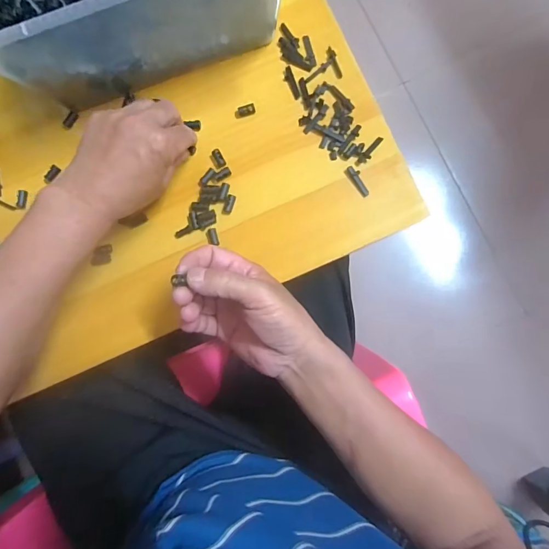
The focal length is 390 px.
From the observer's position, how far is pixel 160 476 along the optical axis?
46.1cm

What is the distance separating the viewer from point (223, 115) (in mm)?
421

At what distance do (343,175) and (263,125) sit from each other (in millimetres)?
102

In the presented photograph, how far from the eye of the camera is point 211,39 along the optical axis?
1.311 feet

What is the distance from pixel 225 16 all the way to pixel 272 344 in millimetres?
333

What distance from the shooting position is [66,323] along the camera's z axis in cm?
40.8

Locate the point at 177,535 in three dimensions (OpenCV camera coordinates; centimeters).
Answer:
(-8.5, 23.0, 34.4)

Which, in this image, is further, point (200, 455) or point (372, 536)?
point (200, 455)

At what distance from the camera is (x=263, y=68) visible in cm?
42.5

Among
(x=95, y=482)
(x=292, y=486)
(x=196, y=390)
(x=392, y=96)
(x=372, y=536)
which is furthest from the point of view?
(x=392, y=96)

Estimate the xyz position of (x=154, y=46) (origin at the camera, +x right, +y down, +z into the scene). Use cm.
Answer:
(-11.9, -22.6, 38.8)

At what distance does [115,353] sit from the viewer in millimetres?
408

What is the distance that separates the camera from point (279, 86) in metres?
0.42

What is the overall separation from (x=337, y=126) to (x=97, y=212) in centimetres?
25.4

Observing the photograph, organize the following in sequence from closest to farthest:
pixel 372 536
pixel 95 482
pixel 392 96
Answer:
pixel 372 536
pixel 95 482
pixel 392 96

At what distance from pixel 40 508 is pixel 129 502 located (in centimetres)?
10.3

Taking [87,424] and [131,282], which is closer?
[131,282]

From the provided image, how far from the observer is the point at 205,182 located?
41.6 centimetres

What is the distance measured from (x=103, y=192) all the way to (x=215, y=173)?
0.12m

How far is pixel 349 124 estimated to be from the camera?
0.41 m

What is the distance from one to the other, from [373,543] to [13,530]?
38.2cm

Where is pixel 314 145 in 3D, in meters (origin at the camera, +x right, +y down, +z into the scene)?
(0.042, -0.137, 0.414)
